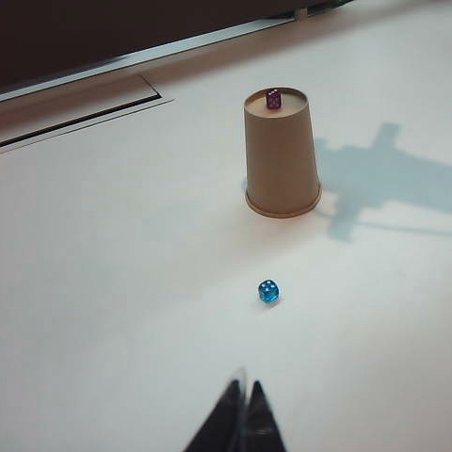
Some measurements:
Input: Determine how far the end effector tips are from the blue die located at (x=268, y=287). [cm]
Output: Approximately 21.6 centimetres.
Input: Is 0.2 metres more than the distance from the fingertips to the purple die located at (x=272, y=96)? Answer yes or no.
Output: no
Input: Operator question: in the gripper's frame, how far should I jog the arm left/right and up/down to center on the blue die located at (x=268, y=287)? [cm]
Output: 0.5 centimetres left and 11.0 centimetres down.
